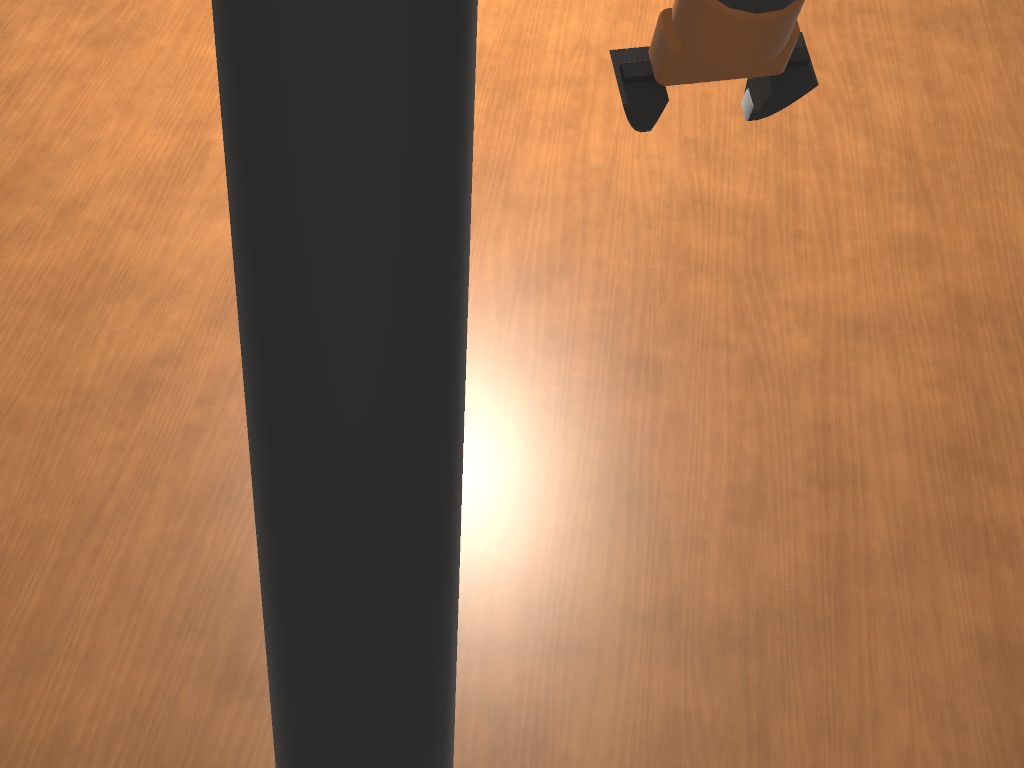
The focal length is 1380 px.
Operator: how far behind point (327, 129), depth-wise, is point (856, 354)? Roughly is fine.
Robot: about 85 cm
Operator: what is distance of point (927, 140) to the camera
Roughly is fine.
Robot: about 140 cm
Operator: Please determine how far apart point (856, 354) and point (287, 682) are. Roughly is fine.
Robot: about 83 cm
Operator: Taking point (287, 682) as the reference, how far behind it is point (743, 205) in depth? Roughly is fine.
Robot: about 89 cm
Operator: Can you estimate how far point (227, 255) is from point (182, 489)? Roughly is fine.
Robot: about 29 cm
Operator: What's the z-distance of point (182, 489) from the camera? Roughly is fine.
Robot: about 105 cm
